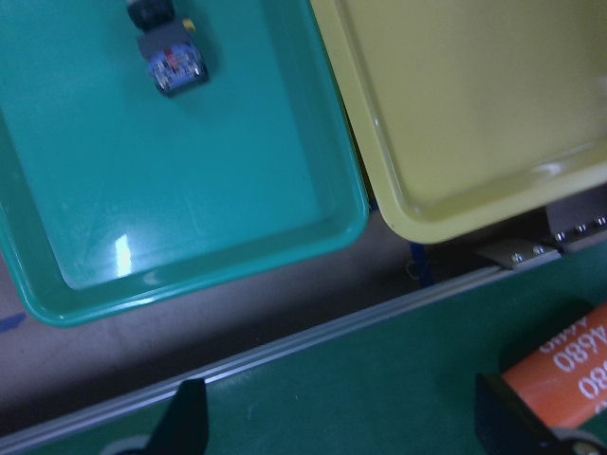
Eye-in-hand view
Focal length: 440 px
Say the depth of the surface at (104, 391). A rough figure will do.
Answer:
The surface at (104, 391) lies at roughly 345 mm from the camera.
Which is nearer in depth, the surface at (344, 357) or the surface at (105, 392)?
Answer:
Checking the surface at (344, 357) against the surface at (105, 392), the one with less depth is the surface at (344, 357).
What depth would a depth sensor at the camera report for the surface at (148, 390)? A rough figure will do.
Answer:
In camera coordinates, the surface at (148, 390) has a depth of 294 mm.
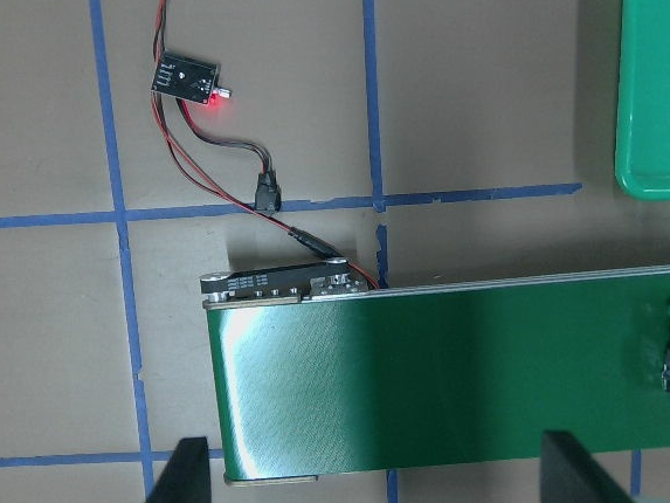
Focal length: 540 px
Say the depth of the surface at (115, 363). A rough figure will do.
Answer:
The surface at (115, 363) lies at roughly 522 mm from the camera.
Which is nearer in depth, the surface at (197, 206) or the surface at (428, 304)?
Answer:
Checking the surface at (197, 206) against the surface at (428, 304), the one with less depth is the surface at (428, 304).
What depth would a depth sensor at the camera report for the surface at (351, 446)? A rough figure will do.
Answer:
In camera coordinates, the surface at (351, 446) has a depth of 451 mm.
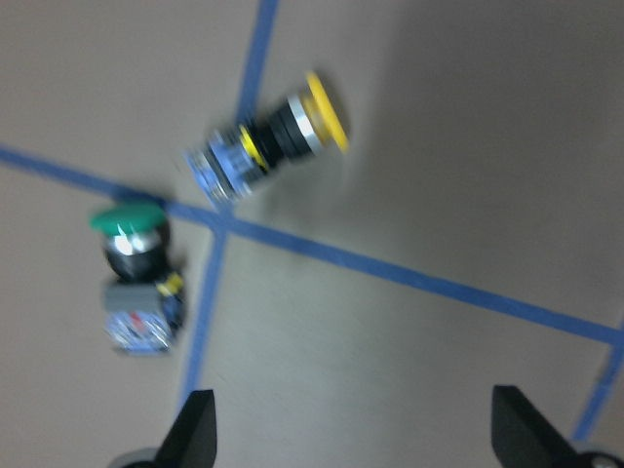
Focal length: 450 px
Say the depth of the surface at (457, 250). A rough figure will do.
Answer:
The surface at (457, 250) lies at roughly 255 mm from the camera.
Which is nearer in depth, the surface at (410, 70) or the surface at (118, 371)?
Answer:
Checking the surface at (410, 70) against the surface at (118, 371), the one with less depth is the surface at (410, 70).
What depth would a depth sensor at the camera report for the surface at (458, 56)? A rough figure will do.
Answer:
In camera coordinates, the surface at (458, 56) has a depth of 231 mm.
